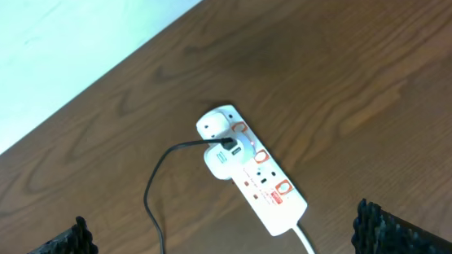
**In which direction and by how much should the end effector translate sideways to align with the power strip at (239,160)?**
3.2 centimetres to the right, approximately.

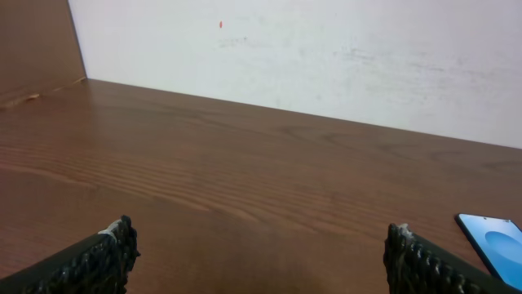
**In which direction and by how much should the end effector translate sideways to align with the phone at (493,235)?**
29.1 centimetres to the right, approximately.

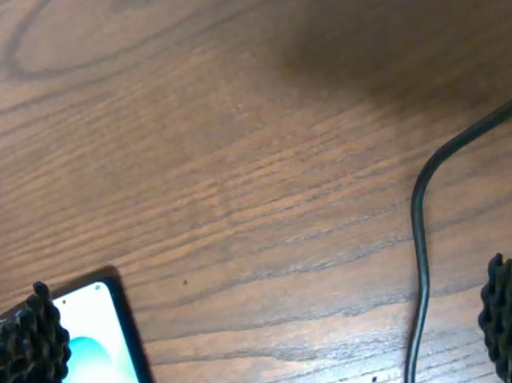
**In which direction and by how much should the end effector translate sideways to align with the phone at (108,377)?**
8.9 centimetres to the left, approximately.

